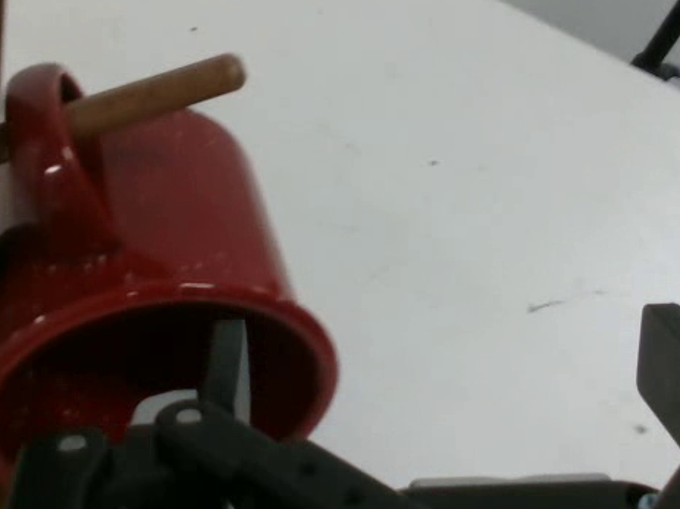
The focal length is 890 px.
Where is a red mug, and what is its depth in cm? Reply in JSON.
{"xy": [149, 245], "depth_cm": 22.1}
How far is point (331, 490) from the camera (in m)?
0.111
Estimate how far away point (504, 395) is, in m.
0.378
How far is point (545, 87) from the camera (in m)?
0.571
